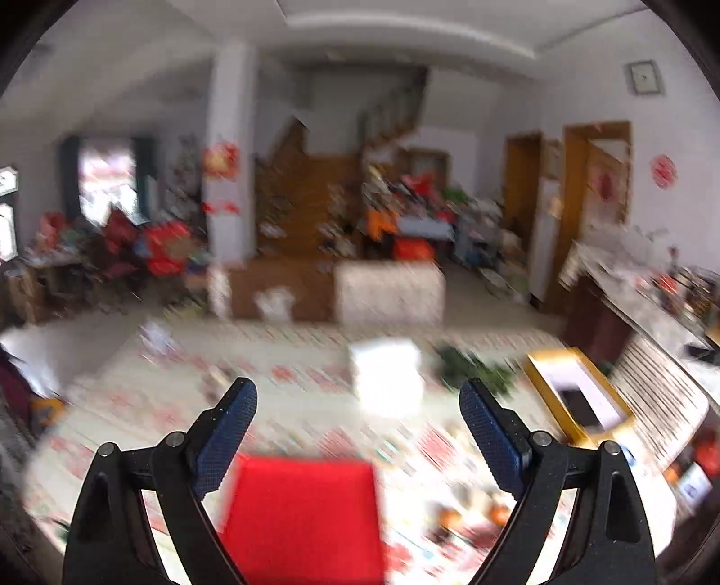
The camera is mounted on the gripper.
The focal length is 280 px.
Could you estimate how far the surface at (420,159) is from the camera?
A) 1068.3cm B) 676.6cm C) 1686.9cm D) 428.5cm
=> D
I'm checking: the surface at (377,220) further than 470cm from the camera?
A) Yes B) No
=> B
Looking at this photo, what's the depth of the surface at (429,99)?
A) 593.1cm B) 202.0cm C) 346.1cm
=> C
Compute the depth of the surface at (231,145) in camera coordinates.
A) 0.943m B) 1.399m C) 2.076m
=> C
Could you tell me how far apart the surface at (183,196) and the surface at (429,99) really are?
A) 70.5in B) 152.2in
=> B
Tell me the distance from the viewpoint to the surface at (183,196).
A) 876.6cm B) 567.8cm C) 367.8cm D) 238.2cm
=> D
